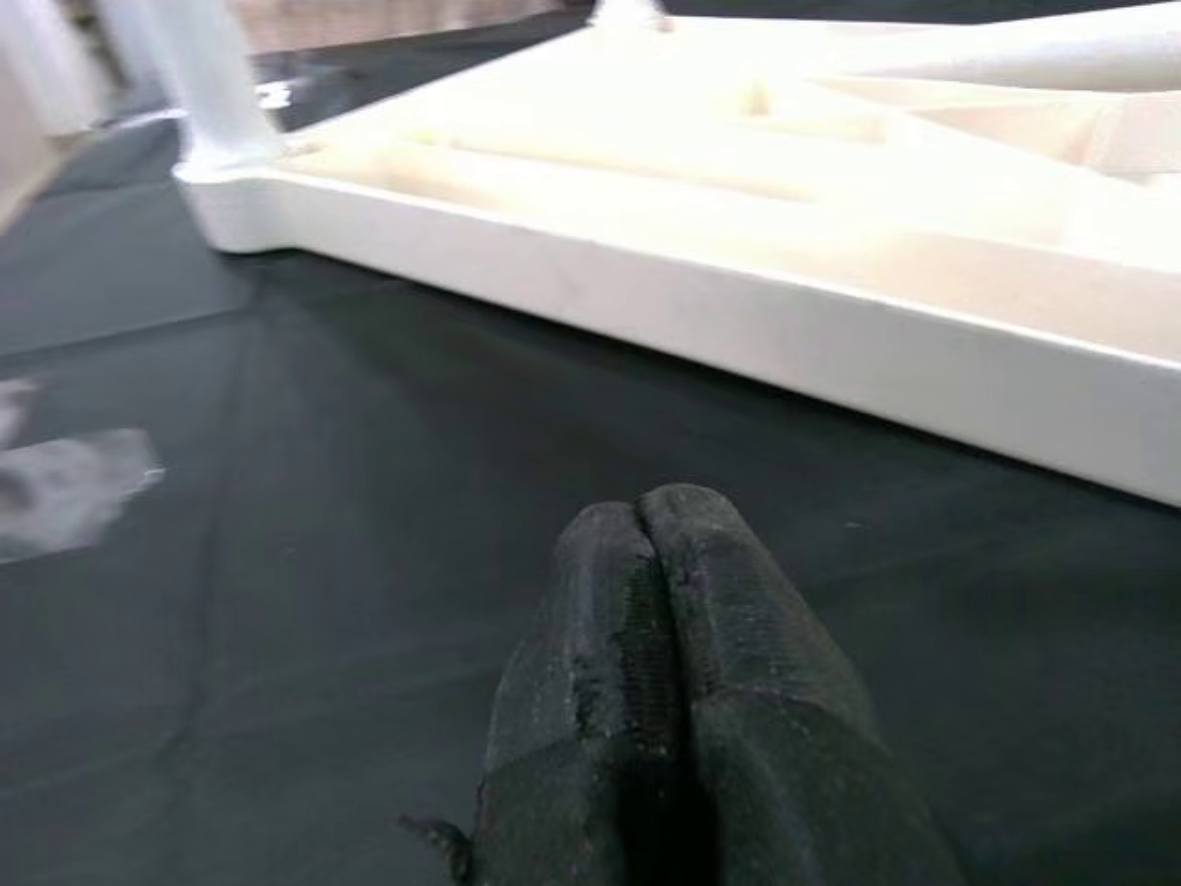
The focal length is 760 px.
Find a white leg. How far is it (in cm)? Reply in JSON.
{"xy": [194, 35], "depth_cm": 29.3}
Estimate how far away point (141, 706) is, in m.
0.15
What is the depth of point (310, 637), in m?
0.17
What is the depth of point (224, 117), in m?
0.31
